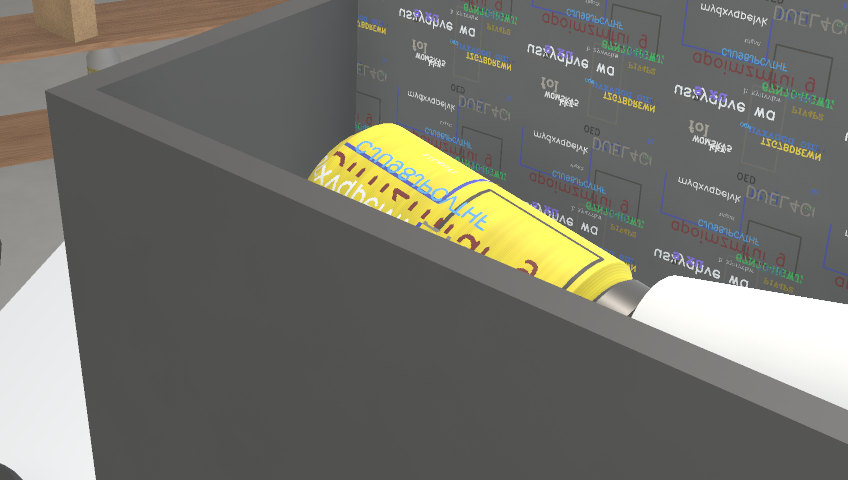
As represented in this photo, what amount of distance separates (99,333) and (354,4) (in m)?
0.178

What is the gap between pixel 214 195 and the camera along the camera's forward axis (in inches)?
18.05

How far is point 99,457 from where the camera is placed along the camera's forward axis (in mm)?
581

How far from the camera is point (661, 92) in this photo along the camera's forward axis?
0.501 metres

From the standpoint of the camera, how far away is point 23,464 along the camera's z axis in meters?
0.661

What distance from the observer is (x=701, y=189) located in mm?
503

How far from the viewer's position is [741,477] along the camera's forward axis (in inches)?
14.04

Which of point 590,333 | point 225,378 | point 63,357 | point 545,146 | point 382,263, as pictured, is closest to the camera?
point 590,333

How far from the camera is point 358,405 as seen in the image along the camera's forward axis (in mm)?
451

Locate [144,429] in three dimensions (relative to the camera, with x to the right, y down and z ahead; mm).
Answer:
(-110, 75, 548)

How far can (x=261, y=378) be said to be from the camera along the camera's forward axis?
481 mm

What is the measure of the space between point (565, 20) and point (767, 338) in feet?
0.522

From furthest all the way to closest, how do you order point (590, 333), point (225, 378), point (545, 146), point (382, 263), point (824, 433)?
point (545, 146) → point (225, 378) → point (382, 263) → point (590, 333) → point (824, 433)

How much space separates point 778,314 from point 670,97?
10.8 centimetres

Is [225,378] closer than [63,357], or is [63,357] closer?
[225,378]

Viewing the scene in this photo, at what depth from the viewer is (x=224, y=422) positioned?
507 millimetres

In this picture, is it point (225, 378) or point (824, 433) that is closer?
point (824, 433)

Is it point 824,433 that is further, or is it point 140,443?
point 140,443

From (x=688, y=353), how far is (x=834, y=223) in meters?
0.135

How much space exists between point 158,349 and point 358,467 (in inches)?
3.96

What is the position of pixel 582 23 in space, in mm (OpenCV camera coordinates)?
(59, -80, 514)

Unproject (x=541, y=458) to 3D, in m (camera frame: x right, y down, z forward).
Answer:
(0.034, 0.063, 0.403)
